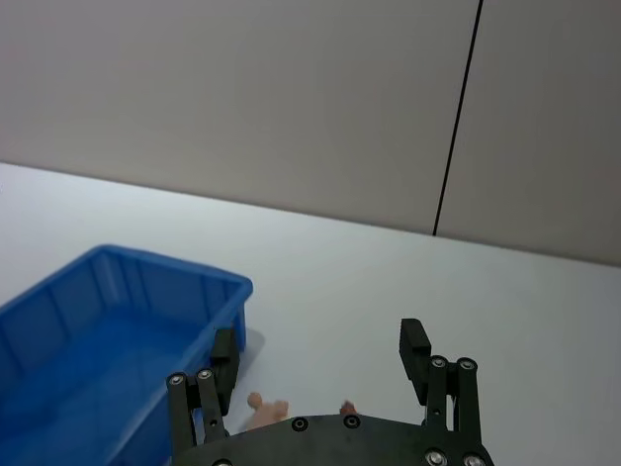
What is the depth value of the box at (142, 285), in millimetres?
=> About 397 mm
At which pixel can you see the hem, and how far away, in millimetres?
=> No hem visible
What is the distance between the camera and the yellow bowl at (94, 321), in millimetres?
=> Can't see any yellow bowl
